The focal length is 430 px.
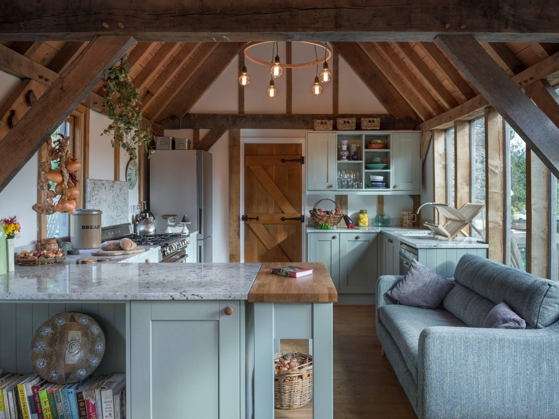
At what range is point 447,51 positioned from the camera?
2607 mm

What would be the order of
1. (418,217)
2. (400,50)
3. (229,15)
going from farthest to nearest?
1. (418,217)
2. (400,50)
3. (229,15)

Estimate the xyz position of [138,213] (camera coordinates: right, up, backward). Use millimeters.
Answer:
(-1824, -46, -5613)

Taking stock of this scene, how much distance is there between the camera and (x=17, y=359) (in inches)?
95.1

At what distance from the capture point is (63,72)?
2.57 metres

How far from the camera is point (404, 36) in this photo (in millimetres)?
2626

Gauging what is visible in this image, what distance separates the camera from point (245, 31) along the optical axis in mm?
2575

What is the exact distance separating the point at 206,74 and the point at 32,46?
10.5 feet

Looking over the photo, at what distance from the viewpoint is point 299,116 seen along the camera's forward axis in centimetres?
636

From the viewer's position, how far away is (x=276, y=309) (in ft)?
6.88

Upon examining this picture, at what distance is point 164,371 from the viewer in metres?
2.10

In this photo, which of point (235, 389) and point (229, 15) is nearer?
point (235, 389)

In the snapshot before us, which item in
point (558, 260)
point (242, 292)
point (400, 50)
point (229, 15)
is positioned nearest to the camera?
point (242, 292)

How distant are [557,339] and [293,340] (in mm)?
2440

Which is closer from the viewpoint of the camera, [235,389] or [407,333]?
[235,389]

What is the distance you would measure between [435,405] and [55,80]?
280 centimetres

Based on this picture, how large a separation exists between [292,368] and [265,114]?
4332mm

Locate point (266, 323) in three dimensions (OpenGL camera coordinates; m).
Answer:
(-0.06, -0.55, -2.09)

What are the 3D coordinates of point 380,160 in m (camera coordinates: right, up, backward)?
(1.39, 0.69, -5.99)

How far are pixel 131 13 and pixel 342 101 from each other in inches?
166

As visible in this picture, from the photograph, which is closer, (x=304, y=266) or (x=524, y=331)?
(x=524, y=331)

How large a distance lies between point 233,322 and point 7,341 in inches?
52.9

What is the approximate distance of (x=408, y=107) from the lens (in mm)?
6212
